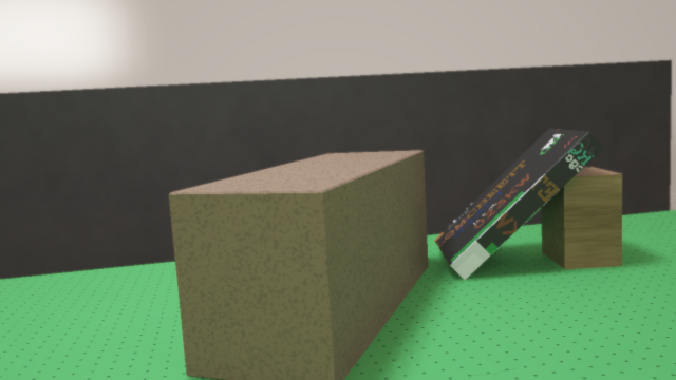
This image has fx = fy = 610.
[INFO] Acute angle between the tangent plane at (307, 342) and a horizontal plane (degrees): 90°
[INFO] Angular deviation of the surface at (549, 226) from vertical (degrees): 0°
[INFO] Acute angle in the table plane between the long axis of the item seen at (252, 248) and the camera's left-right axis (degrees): 71°
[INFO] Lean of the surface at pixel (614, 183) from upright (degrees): 0°
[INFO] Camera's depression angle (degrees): 7°
